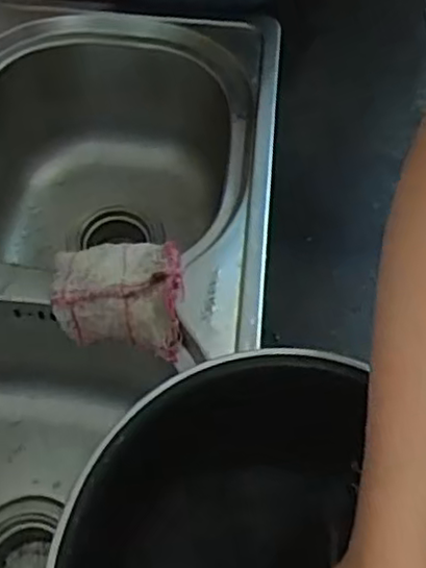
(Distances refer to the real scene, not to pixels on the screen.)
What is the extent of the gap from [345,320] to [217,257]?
0.371ft

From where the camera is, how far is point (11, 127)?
2.575 feet

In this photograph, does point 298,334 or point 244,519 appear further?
point 298,334

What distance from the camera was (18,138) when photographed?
79.7 centimetres

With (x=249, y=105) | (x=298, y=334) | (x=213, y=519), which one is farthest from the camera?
(x=249, y=105)

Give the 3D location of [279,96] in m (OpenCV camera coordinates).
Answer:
(0.064, -0.180, 0.667)

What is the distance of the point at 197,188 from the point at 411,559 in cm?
52.8

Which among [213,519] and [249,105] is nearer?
[213,519]

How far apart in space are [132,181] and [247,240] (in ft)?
0.870

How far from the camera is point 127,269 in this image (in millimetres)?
578

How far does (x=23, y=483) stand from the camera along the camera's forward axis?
0.702 metres

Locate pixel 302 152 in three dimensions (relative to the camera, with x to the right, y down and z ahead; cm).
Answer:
(8.1, -12.0, 63.5)

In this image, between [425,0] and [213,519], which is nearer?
[213,519]

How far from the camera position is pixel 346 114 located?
26.35 inches

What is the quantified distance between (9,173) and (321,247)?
40.8 centimetres

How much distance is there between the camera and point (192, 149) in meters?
0.813

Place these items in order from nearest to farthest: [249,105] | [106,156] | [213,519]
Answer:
[213,519]
[249,105]
[106,156]

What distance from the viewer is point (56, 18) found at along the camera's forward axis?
70.2 centimetres

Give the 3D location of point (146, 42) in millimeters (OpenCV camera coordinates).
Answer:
(-69, -250, 716)

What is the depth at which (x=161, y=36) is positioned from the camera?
2.336ft

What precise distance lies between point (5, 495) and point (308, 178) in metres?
0.408

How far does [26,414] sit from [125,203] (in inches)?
9.97

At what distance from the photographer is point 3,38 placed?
0.667m
